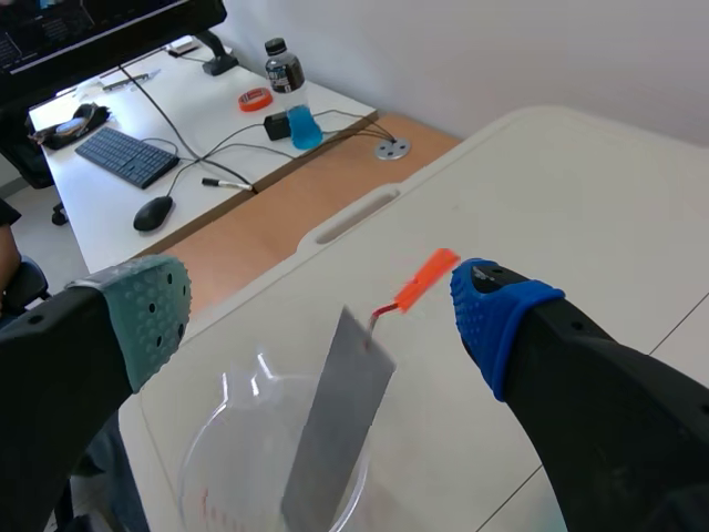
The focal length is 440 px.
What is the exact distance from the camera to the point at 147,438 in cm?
31.5

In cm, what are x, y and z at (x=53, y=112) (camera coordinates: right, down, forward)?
(-102.5, -50.4, 142.6)

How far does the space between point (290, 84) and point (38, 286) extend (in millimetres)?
702

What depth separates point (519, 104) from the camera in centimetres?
70.4

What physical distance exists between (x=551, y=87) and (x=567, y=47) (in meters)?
0.06

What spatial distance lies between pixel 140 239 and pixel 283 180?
1.006 ft

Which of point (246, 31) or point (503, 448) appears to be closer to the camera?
point (503, 448)

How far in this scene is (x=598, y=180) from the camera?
1.324 ft

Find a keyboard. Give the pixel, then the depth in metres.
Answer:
(122, 155), 1.096 metres

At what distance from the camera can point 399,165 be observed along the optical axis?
33.40 inches

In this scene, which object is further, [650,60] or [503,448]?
[650,60]

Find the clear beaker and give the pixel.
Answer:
[223,466]

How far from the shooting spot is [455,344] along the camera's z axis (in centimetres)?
32.1

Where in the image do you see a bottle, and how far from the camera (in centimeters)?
[284, 65], 81.8 centimeters

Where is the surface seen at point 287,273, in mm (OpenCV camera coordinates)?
(-68, 9, 402)

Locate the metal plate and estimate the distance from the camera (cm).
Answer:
(332, 427), 21.1 cm

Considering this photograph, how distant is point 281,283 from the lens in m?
0.40

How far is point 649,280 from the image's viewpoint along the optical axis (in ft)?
1.06

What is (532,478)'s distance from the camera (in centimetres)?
25.1

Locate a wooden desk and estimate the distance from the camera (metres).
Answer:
[254, 238], 0.792 metres

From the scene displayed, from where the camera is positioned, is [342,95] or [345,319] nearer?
[345,319]

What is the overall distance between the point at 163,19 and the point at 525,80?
3.051 feet
